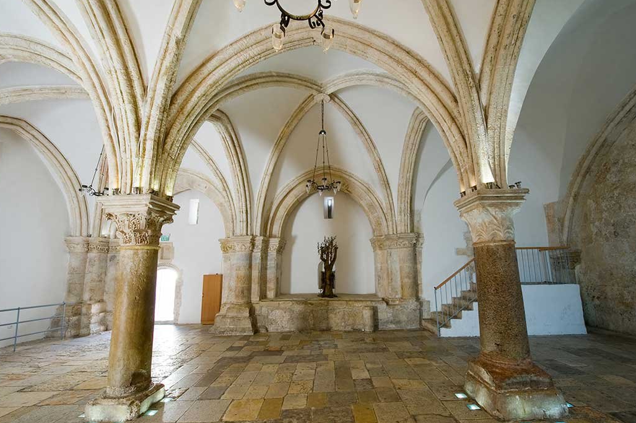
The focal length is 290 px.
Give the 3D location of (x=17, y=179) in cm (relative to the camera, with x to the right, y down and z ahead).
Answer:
(-749, -80, 735)

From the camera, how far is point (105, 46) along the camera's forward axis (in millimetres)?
3851

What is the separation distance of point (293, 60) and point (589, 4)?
15.0ft

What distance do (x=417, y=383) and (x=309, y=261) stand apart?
6.06 meters

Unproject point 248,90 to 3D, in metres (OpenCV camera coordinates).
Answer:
(-1.35, -2.36, 5.73)

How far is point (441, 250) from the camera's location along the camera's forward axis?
880 centimetres

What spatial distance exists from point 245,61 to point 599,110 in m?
7.74

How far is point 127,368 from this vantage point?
11.3 feet

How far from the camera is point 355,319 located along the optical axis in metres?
7.76

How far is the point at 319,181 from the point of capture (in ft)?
30.3

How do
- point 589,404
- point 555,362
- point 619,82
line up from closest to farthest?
point 589,404 → point 555,362 → point 619,82

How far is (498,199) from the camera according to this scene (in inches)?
146

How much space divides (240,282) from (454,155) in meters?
6.10

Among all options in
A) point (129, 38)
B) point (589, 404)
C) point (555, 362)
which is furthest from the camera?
point (555, 362)

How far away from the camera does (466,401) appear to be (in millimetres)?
3445

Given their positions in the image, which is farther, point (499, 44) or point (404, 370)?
point (404, 370)

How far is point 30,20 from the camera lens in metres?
4.19

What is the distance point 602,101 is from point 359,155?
5.49m

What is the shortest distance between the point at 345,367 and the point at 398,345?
6.10 ft

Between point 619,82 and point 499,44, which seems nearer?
point 499,44

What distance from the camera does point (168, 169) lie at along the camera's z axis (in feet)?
13.7

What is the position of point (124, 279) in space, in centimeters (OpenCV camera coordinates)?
(-242, 85, 368)
